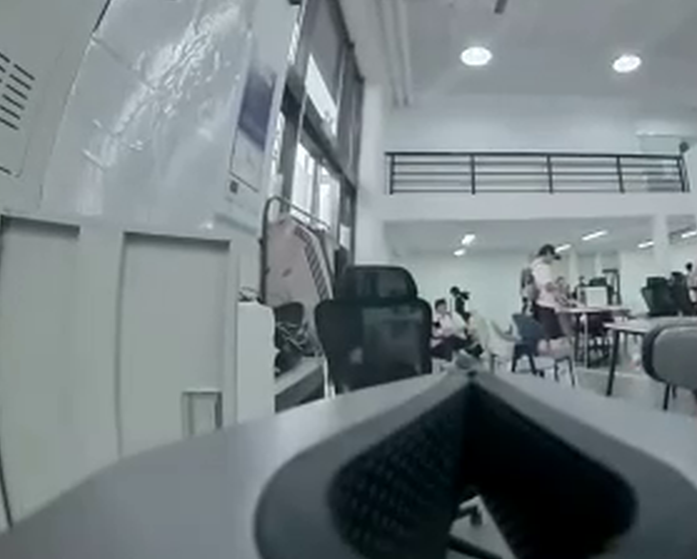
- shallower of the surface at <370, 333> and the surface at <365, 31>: The surface at <370, 333>
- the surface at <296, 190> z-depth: 3.2m
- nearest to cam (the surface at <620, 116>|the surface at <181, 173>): The surface at <181, 173>
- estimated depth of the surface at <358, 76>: 5.3m
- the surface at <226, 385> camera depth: 0.4m
